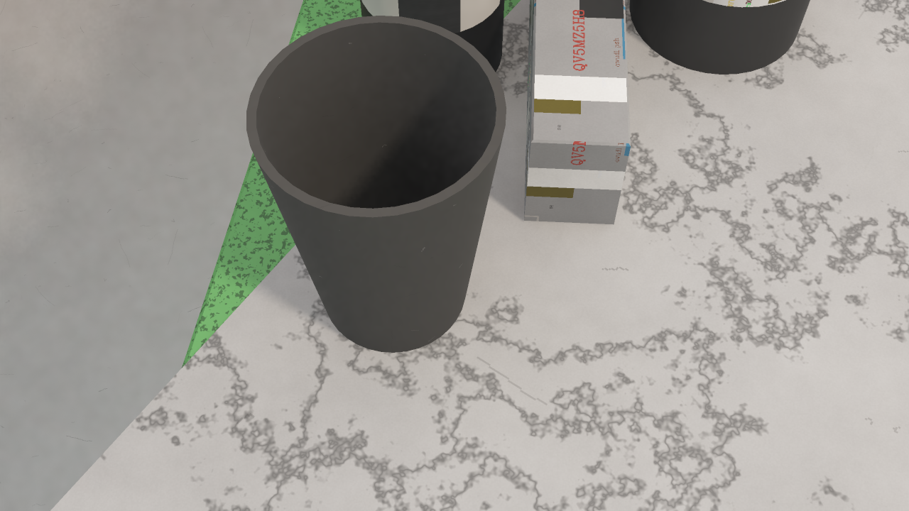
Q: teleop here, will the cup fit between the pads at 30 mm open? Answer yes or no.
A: no
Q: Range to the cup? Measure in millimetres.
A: 383
